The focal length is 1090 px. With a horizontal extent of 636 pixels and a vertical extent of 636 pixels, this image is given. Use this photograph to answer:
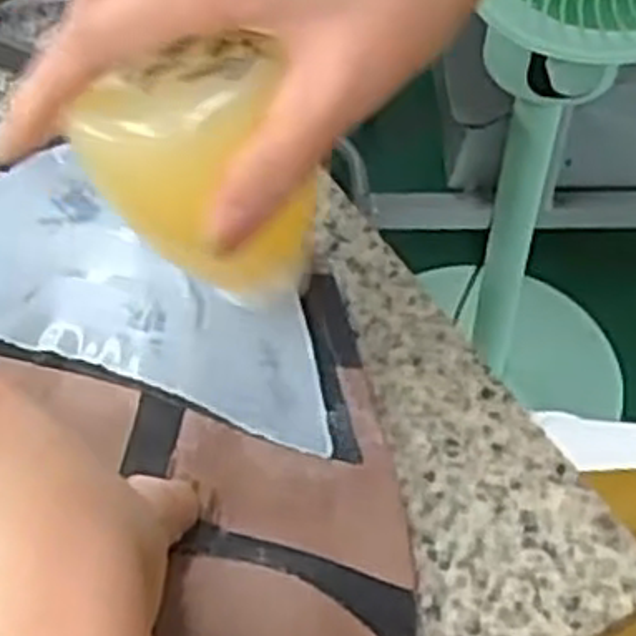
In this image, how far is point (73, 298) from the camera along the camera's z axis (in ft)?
1.123

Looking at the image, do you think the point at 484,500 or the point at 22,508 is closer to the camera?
the point at 22,508

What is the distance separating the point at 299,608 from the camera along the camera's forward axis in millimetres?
264

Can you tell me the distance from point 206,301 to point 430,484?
8.5cm

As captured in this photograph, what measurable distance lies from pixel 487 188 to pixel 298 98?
3.458ft

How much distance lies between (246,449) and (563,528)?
8.9cm

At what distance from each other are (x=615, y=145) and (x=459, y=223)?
19.8 centimetres

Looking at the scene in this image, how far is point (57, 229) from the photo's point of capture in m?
0.350

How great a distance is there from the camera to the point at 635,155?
4.181 feet

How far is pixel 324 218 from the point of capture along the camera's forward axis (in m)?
0.372

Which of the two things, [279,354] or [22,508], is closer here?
[22,508]

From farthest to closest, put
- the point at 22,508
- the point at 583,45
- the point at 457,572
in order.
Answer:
the point at 583,45, the point at 457,572, the point at 22,508

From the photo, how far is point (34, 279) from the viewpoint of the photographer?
1.123 ft

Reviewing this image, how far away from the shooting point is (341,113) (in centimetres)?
26.3

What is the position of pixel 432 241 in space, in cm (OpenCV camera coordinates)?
(13.6, -9.2, 130.8)

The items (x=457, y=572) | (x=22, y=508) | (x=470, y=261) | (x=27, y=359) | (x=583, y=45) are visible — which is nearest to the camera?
(x=22, y=508)

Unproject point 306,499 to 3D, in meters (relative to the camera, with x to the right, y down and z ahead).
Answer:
(-0.003, 0.048, 0.300)

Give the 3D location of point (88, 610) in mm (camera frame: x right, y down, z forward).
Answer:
(-35, 44, 168)

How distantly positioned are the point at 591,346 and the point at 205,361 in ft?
3.360

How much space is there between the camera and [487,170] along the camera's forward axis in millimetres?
1277

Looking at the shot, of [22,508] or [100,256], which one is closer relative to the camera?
[22,508]

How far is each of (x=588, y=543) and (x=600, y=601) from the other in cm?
1.6

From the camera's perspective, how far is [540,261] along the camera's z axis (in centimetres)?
133.5
